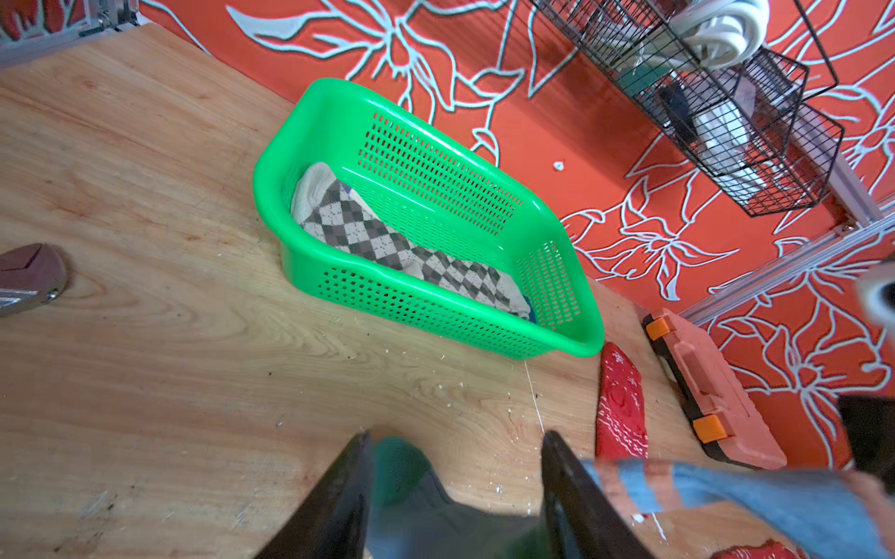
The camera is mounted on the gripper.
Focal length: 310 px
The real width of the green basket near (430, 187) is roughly 35 cm.
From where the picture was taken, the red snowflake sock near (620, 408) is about 44 cm away.
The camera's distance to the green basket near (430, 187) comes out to 45 cm.
